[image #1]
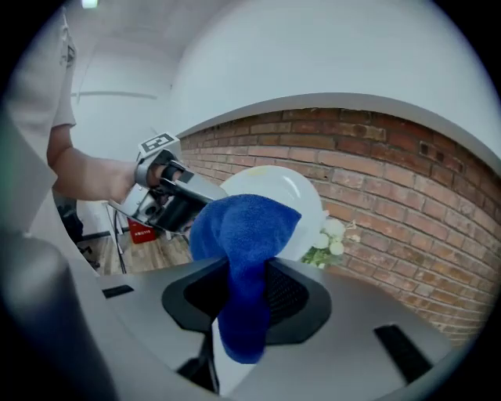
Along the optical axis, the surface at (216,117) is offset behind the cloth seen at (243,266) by 18.6 inches.
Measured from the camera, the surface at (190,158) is 45.0 inches away.
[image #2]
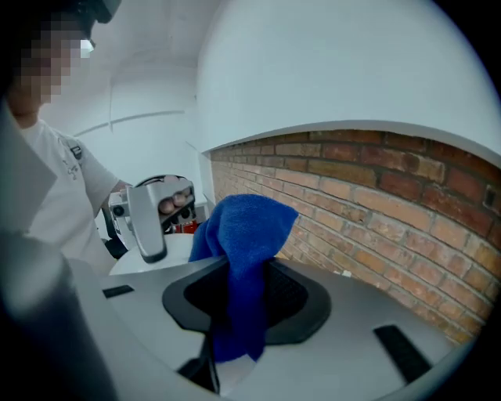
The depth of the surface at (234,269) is 3.5 inches.
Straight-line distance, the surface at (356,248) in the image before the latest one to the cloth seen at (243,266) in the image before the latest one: 19.4 inches.
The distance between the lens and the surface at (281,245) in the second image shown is 4.0 inches.
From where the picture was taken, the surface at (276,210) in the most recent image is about 4.2 inches away.
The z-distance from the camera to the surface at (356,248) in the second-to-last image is 13.2 inches.
